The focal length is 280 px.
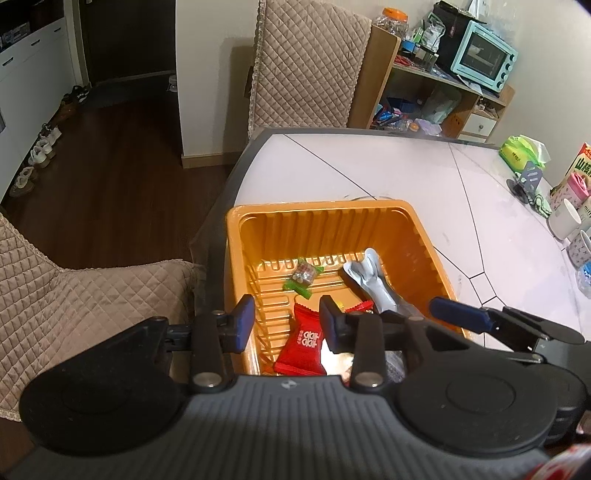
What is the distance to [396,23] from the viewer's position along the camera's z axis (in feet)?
2.807

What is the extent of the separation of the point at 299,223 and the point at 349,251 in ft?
0.283

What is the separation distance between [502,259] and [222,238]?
1.547ft

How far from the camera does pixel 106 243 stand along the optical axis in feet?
3.524

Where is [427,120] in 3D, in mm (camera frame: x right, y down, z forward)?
(740, -606, 1248)

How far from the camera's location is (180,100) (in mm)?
1135

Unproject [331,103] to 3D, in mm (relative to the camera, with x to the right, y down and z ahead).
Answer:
(183, -548, 1064)

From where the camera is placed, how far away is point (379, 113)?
1057 mm

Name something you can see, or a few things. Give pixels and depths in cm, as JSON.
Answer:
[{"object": "red packet", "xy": [303, 342], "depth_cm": 23.7}, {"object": "green-wrapped candy", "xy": [303, 276], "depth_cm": 29.0}, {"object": "tray", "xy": [321, 217], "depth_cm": 28.9}, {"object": "silver pouch", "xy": [366, 276], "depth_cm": 29.6}]

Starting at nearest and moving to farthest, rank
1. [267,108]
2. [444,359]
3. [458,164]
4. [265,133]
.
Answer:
[444,359] → [265,133] → [458,164] → [267,108]

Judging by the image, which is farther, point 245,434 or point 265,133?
point 265,133

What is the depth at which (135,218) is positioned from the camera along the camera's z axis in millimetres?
1183

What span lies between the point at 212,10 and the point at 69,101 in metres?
1.856

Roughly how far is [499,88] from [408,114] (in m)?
0.620

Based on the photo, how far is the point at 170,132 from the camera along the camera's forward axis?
5.286ft

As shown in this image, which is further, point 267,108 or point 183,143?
point 183,143

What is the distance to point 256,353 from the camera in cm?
18.9

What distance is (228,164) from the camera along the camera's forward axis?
1509 millimetres
